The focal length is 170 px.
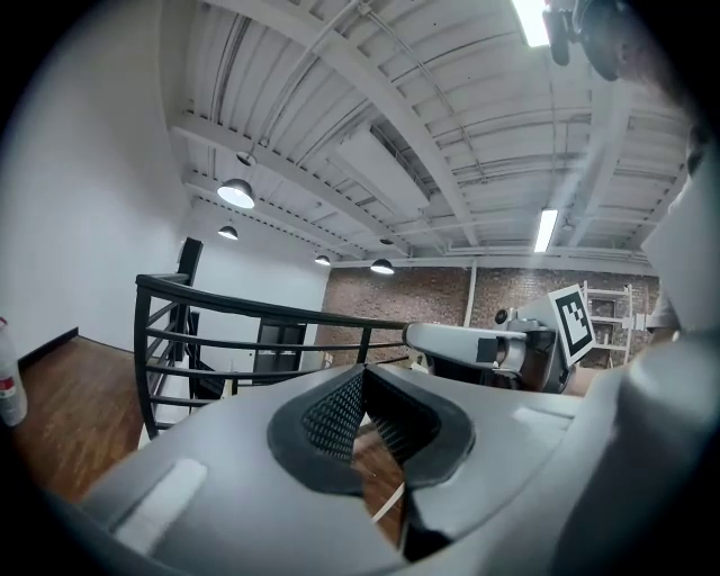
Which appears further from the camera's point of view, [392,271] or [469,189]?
[392,271]

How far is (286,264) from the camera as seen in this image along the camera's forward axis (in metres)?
5.898

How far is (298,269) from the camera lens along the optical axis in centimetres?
625.0

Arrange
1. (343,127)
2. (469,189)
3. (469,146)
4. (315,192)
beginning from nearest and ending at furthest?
(469,146) → (343,127) → (469,189) → (315,192)

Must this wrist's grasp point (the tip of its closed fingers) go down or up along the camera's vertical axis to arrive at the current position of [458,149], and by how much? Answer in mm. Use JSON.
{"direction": "up", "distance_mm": 1621}

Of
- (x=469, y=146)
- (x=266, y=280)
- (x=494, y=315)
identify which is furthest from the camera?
(x=266, y=280)

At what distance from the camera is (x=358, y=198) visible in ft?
10.169

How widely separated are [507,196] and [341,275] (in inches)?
233.47

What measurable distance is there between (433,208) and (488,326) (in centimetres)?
267.0

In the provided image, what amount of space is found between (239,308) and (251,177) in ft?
11.196

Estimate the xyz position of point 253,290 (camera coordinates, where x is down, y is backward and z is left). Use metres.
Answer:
(0.290, -5.130, 3.549)

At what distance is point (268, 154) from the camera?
202.3 centimetres

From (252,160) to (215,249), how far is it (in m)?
4.066

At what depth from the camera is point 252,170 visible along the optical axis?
2545mm

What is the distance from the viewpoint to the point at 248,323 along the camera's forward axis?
5.034 metres

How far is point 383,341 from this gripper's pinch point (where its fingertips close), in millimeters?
4902

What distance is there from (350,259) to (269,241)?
3.081 meters

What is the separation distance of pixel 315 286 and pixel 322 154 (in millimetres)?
5298

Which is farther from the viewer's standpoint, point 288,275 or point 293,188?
point 288,275

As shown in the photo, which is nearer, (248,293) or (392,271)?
(392,271)

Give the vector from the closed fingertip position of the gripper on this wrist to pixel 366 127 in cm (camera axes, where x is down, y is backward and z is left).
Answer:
(-160.9, -125.1, -5.1)

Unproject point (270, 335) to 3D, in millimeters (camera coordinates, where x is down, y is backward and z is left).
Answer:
(2044, -5873, 3406)

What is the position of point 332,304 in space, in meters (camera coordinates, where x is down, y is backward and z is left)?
(0.906, -6.852, 1.137)

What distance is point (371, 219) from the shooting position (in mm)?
3621

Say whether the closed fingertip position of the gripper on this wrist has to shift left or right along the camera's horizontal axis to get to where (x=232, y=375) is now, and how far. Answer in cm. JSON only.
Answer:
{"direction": "left", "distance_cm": 67.6}

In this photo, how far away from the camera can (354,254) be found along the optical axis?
5.961 m

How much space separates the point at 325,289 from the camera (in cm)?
720.7
